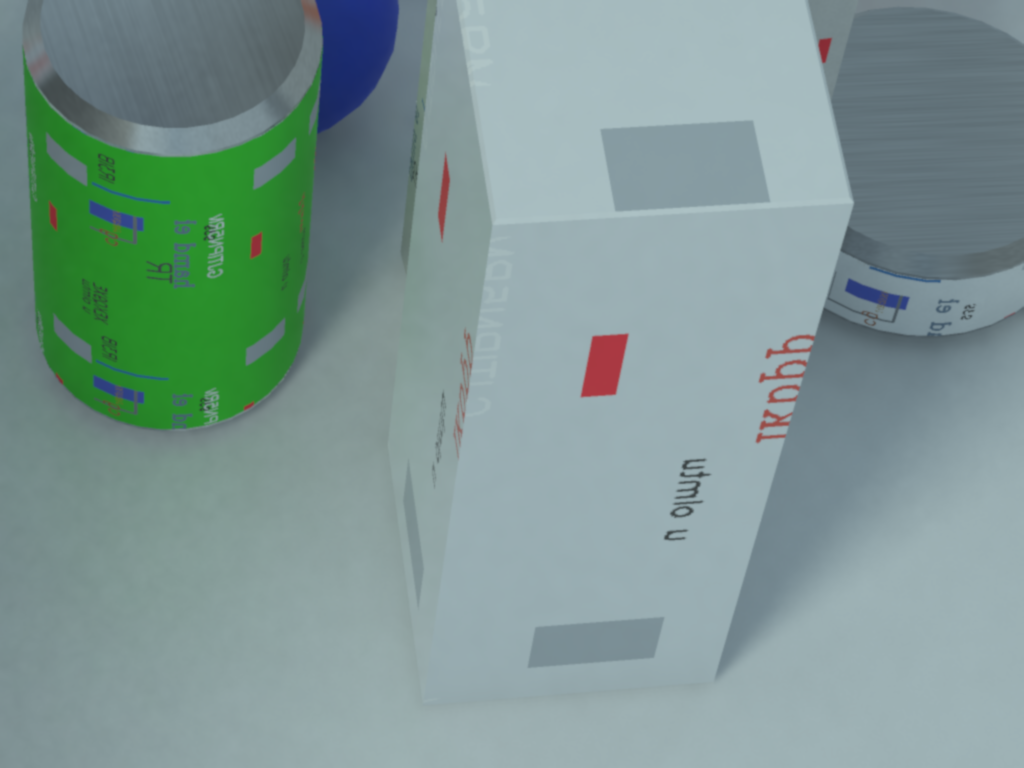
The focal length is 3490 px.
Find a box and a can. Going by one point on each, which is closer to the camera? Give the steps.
Box: pixel (604, 331), depth ≈ 69.1 cm
Can: pixel (171, 199), depth ≈ 76.8 cm
Depths: 69.1 < 76.8
Answer: box
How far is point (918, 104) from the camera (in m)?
0.884
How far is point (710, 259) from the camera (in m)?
0.674
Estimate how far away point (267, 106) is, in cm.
75.9
